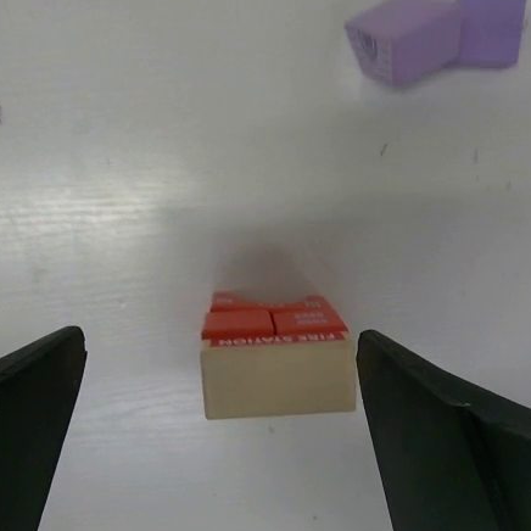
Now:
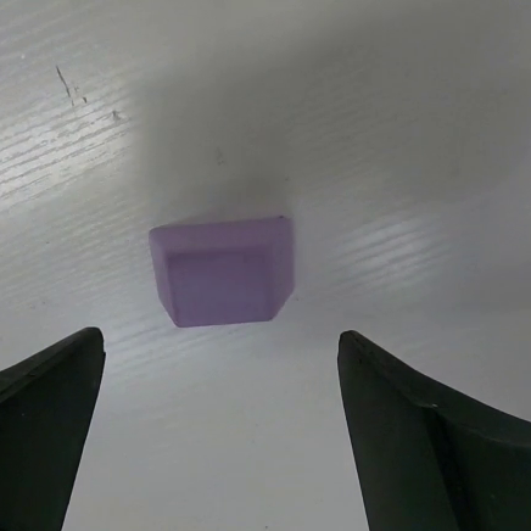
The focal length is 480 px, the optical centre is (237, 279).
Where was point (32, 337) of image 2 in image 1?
[491, 298]
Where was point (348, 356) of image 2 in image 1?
on the gripper
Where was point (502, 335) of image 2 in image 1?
out of view
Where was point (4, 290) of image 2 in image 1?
[495, 255]
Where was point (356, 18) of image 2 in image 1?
out of view
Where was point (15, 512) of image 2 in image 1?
on the gripper
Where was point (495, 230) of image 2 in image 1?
out of view
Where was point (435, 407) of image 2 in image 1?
on the gripper
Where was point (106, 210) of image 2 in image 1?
out of view
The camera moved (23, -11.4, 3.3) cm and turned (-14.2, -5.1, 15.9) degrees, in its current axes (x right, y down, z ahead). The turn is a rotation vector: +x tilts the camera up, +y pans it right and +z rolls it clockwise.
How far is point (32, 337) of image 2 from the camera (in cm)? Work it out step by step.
In image 1: (491, 298)
Lens distortion: small
With the camera's turn undone = (491, 298) rotated by (14.2, 5.1, -15.9) degrees = (538, 92)
Shift in x = 538 - 32 = 506 px
Pixels from centre = 538 - 237 = 301 px
Depth = (focal length × move right - pixels from centre × move ahead) / shift = (480 × 23 - 301 × 3.3) / 506 = (11040 - 993.3) / 506 = 10046.7 / 506 = 19.9 cm
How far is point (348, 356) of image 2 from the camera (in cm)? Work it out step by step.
In image 1: it moves with the camera, so can't triangulate
Depth ≈ 13.5 cm
